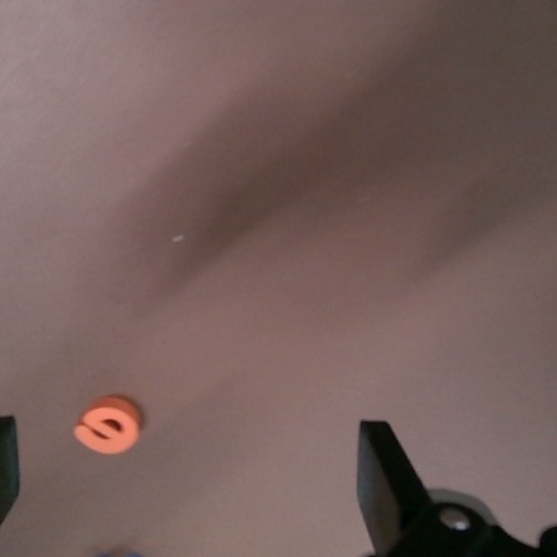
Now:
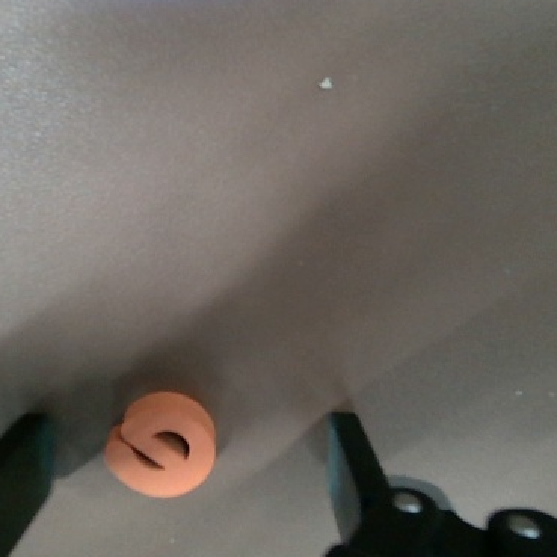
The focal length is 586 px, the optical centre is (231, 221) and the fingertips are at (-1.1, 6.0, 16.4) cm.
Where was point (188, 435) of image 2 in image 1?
[122, 421]
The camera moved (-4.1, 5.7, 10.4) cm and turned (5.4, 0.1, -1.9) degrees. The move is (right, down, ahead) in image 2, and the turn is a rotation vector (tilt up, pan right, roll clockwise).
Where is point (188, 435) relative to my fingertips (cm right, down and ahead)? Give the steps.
In image 1: (122, 421)
Lens distortion: small
Without the rotation = (122, 421) rotated by (-5.4, -0.1, 1.9) degrees = (109, 481)
Parallax in x = 109 − 188 = -79 px
Pixels from centre = 109 − 231 = -122 px
Depth = (focal length × move right − pixels from centre × move ahead) / parallax = (586 × (-4.1) − (-122) × 10.4) / (-79) = (-2402.6 − (-1268.8)) / (-79) = -1133.8 / (-79) = 14.4 cm
Right of the camera = (x − centre x) × depth / focal length = (188 − 231) × 14.4 / 586 = -1.1 cm
Down from the camera = (y − centre y) × depth / focal length = (435 − 221) × 14.4 / 586 = 5.3 cm
From the fingertips = (right, down, depth) − fingertips = (-1.1, 5.3, 14.4) − (-1.1, 6.0, 16.4) = (0.0, -0.7, -2.0) cm
Between the fingers? yes
